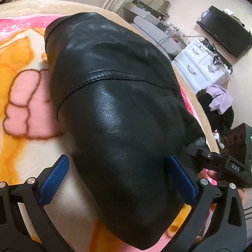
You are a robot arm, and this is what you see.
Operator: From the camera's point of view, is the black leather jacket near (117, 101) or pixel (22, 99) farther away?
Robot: It would be pixel (22, 99).
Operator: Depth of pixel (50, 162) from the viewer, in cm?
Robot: I'd say 11.4 cm.
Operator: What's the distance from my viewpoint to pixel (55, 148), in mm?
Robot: It's roughly 125 mm from the lens.
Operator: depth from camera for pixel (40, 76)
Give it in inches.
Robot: Pixel (40, 76) sits about 6.1 in away.
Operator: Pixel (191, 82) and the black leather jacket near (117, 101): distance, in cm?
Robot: 133.7 cm or so.
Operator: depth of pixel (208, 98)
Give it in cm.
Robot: Around 91.1 cm.
